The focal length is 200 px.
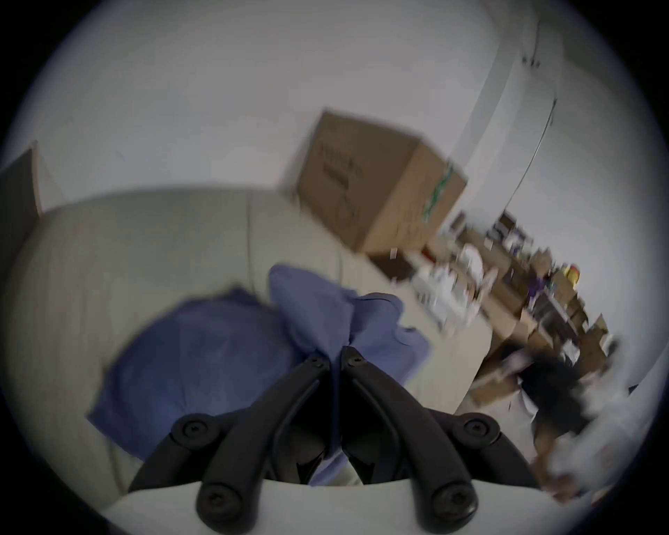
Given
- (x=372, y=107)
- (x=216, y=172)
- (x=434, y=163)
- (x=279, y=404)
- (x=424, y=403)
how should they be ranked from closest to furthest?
(x=279, y=404) < (x=424, y=403) < (x=434, y=163) < (x=216, y=172) < (x=372, y=107)

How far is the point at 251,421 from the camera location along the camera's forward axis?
0.05 meters

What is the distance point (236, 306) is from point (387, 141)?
25.39 inches

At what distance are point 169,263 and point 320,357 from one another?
47.1 centimetres

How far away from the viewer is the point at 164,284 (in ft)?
1.07

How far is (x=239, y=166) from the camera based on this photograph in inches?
31.12

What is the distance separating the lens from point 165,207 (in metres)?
0.50

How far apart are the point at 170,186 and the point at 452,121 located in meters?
1.98

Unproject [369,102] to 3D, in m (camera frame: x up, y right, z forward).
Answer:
(0.921, 0.191, 0.835)

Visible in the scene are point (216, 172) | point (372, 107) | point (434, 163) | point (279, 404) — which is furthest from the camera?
point (372, 107)

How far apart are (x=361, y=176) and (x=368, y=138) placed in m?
0.15

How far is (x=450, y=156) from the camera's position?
1560 millimetres

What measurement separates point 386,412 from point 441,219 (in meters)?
1.03

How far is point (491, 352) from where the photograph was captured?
84.4 cm

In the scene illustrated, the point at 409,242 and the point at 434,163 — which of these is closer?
the point at 434,163

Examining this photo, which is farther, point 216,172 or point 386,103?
point 386,103

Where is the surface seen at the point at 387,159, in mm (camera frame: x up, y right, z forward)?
(355, 170, 566)

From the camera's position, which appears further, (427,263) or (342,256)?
(427,263)

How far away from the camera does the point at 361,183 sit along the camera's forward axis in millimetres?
664

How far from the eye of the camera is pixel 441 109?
1.04 m

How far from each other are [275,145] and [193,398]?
3.279 feet

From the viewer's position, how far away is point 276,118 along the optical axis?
716mm

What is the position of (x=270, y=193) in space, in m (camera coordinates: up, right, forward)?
(0.359, -0.304, 0.872)
